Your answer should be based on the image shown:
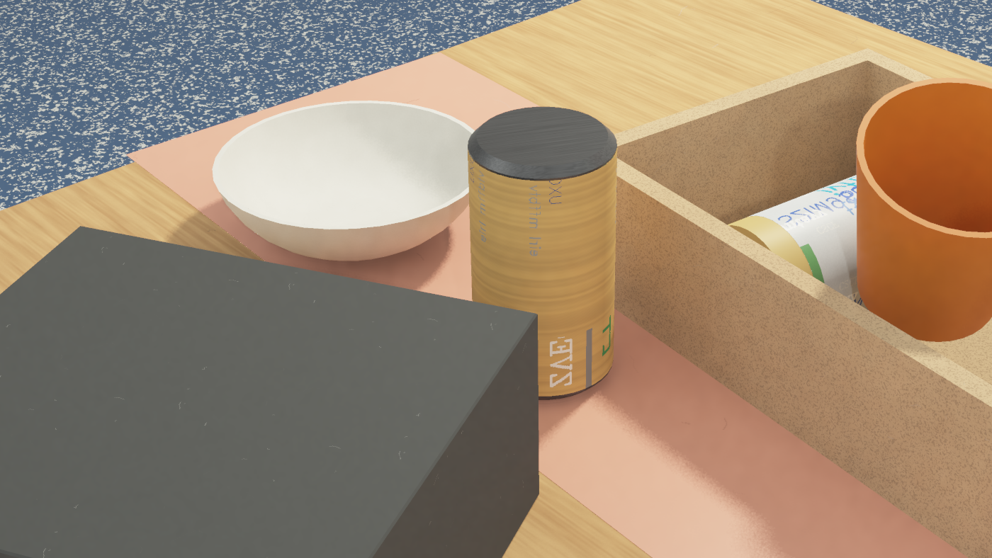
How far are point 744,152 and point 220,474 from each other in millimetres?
403

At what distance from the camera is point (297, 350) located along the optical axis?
2.267 feet

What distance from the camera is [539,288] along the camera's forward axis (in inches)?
30.84

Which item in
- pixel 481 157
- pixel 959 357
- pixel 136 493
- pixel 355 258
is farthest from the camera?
pixel 355 258

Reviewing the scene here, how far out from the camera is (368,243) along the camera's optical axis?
2.912 ft

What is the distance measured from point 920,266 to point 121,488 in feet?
1.127

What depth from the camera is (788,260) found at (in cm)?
80.8

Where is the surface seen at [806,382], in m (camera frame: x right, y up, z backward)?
(0.135, -0.045, -0.774)

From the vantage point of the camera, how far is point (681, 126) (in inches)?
35.16

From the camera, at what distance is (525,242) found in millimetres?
772

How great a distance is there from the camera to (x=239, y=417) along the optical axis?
65.4 cm

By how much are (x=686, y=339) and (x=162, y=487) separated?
306 mm

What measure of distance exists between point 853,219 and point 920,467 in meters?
0.148

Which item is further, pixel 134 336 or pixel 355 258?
pixel 355 258

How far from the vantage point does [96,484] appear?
24.47 inches

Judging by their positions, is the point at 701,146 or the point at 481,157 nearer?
the point at 481,157

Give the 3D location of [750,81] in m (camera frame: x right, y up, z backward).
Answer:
(0.159, 0.123, -1.109)
